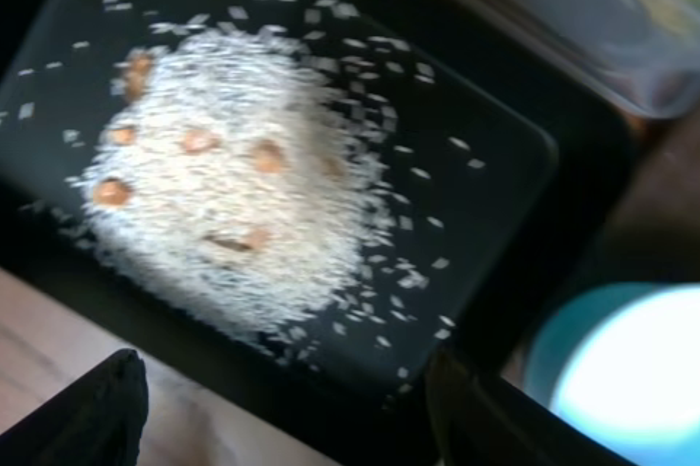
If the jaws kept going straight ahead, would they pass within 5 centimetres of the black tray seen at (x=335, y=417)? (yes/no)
No.

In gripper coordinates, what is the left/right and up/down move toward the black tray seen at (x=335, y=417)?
2.7 centimetres right, 12.6 centimetres down.

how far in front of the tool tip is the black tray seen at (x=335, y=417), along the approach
9.5 centimetres.

